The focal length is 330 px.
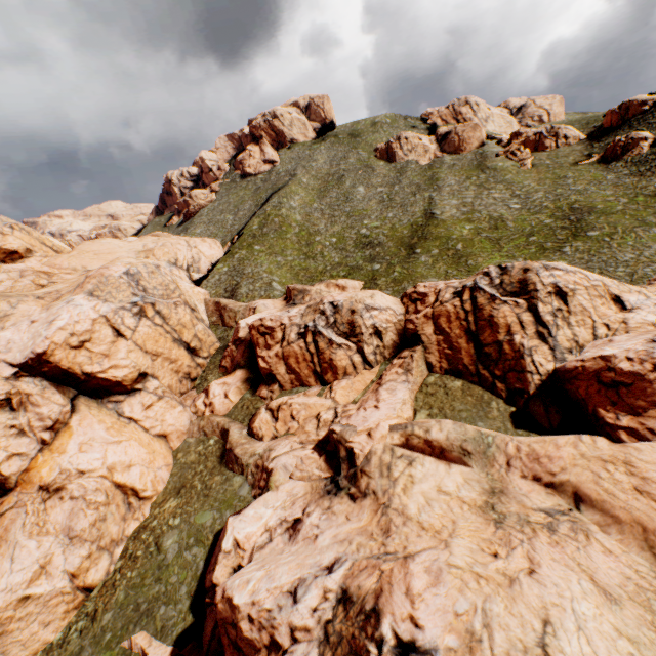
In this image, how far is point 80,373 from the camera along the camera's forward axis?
30.9 meters

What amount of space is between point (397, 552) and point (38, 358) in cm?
3239

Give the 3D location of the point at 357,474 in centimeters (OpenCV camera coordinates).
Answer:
(194, 971, 2181)

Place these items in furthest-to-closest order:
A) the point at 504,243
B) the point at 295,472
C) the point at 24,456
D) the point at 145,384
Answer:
the point at 504,243 > the point at 145,384 > the point at 24,456 > the point at 295,472

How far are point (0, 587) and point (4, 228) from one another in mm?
48965

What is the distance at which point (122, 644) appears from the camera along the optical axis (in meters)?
19.8

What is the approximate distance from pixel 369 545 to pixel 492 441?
36.5 feet

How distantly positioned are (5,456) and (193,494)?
15.3 m

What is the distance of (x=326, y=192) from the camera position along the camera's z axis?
76.1 metres

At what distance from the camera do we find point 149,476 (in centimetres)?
2931

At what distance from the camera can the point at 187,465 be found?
30.7 metres

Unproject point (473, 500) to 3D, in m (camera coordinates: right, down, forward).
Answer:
(8.19, 9.75, 18.52)

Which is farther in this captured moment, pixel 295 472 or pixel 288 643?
pixel 295 472

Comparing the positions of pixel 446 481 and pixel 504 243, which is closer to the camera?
pixel 446 481

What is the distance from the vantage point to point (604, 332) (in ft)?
84.1

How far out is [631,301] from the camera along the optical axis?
27.2m

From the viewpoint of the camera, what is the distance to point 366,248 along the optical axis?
5634 cm

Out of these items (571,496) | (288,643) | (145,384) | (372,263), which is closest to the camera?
(288,643)

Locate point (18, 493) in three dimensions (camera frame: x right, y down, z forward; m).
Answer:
(-24.51, 13.13, 26.02)

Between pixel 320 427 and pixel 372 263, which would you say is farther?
pixel 372 263

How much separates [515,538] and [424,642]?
672 centimetres

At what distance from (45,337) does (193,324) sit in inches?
610

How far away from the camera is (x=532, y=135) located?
65.9m
